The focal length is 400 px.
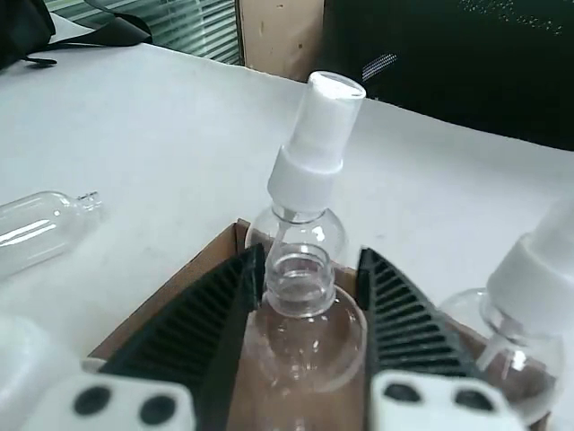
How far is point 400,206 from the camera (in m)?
0.322

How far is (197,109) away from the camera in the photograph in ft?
1.457

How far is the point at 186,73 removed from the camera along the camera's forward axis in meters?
0.520

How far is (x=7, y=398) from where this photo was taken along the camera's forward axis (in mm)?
197

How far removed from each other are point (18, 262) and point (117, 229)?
0.207ft

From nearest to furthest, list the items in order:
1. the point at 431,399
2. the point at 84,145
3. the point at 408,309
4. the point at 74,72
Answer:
the point at 431,399 < the point at 408,309 < the point at 84,145 < the point at 74,72

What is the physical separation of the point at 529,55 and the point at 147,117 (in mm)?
398

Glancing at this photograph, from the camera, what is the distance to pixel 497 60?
431 millimetres

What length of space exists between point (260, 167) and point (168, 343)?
0.901 feet

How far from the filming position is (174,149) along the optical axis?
14.91 inches

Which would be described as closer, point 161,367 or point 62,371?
point 161,367

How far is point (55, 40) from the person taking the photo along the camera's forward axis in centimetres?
56.3

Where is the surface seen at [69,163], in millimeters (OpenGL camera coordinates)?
(-198, 46, -356)

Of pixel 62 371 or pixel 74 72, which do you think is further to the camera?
pixel 74 72

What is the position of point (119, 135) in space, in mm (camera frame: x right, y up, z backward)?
(-173, 79, -399)

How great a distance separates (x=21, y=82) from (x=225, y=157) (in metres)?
0.311

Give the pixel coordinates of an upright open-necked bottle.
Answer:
[306, 333]

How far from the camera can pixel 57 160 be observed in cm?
36.1
